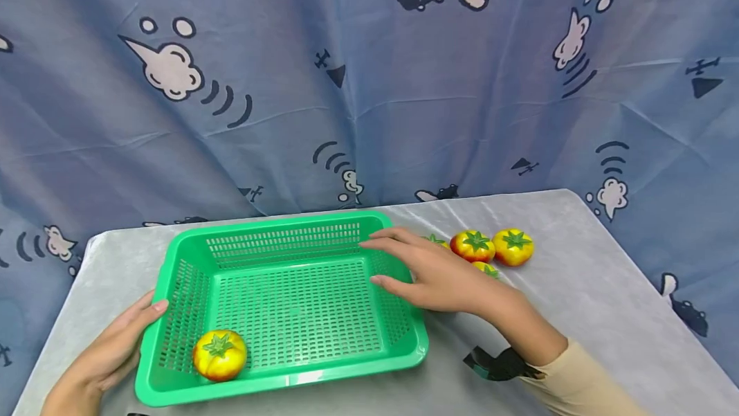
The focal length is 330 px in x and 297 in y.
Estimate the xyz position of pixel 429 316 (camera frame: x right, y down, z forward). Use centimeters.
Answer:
(9.5, 19.0, 52.7)

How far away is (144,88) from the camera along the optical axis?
0.432 m

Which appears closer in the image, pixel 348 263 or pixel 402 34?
pixel 402 34

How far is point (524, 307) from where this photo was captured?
34.0cm

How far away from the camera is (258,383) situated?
369 mm

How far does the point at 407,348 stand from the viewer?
1.359 ft

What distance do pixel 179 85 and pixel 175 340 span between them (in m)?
0.376

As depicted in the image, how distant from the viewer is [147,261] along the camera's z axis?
587mm

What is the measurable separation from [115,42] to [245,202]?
1.083 feet

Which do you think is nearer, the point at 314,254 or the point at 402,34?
the point at 402,34

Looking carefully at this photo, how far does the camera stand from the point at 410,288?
1.205 ft

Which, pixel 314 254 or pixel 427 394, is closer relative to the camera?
pixel 427 394

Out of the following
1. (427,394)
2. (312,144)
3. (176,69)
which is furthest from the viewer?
(312,144)

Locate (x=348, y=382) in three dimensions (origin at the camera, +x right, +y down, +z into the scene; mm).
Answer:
(-29, 270, 457)

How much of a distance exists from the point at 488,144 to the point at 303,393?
1.776ft

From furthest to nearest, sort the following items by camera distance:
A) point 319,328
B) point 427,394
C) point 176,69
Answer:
point 319,328 > point 427,394 > point 176,69

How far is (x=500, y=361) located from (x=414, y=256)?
6.09 inches

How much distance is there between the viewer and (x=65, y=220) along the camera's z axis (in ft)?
1.924

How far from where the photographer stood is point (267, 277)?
1.871 feet

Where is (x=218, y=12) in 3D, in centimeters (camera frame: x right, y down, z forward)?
(-18.2, -25.9, 39.2)

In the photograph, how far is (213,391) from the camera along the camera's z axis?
0.363m

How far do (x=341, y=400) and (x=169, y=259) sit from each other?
33.4 centimetres

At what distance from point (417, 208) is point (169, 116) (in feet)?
1.587
